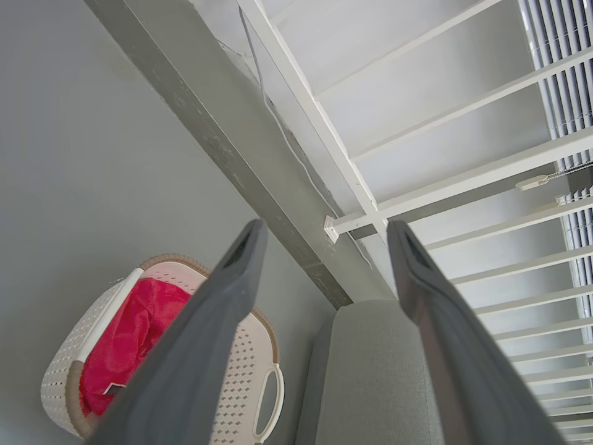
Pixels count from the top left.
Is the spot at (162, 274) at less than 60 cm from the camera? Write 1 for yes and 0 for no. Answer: 1
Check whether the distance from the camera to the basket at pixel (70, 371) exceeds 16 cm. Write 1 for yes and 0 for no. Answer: 1
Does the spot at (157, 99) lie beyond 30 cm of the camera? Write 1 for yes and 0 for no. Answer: 1
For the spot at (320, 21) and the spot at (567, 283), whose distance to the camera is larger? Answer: the spot at (567, 283)
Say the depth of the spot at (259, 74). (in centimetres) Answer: 86.8 cm
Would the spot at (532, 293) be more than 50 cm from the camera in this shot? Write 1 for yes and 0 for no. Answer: 1
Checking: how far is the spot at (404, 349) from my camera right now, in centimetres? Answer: 62.1 cm
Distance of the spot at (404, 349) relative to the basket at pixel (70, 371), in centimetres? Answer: 56.3 cm
